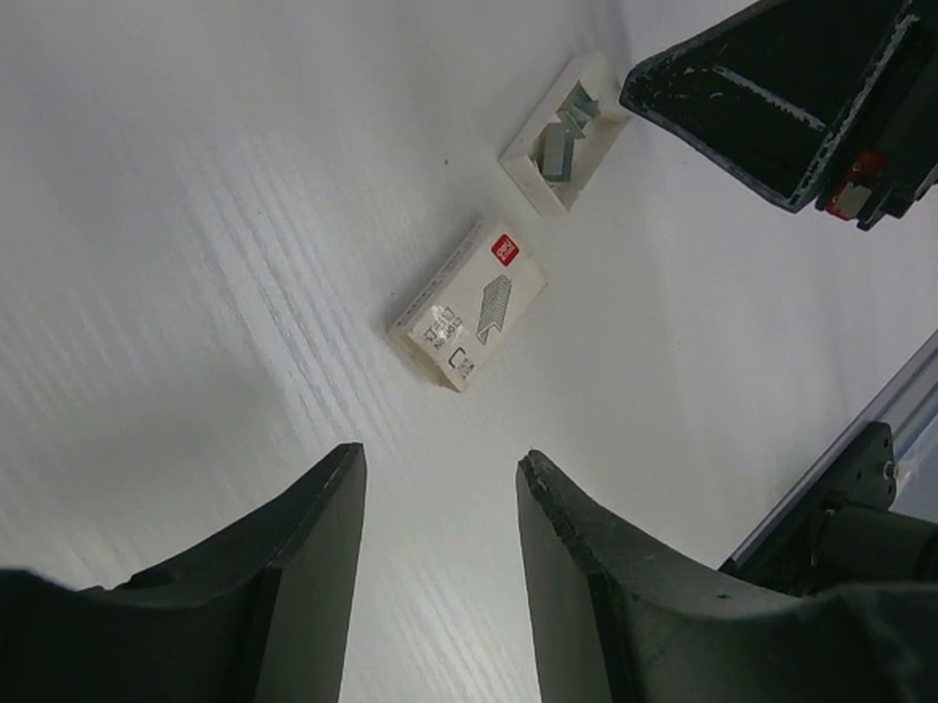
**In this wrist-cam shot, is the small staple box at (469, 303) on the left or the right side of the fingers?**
Right

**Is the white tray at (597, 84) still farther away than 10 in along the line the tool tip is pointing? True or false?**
False

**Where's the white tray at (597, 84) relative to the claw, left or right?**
Right

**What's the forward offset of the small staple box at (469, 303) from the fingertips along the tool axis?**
7.2 cm

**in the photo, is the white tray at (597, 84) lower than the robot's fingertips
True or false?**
False

